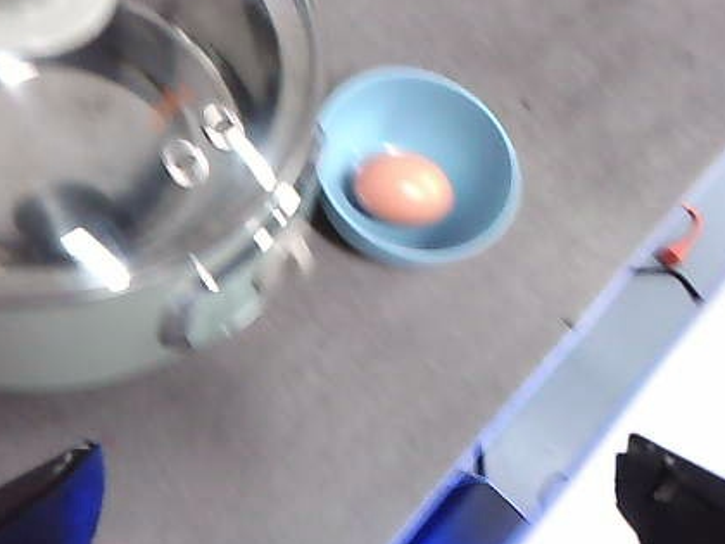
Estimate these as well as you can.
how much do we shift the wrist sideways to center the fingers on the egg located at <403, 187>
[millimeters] 23 mm right
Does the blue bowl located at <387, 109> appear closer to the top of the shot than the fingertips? yes
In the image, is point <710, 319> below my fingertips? no
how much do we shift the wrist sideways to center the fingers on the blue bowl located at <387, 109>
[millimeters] 14 mm right
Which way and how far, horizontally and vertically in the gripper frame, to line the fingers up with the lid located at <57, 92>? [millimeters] 159 mm left; 32 mm up
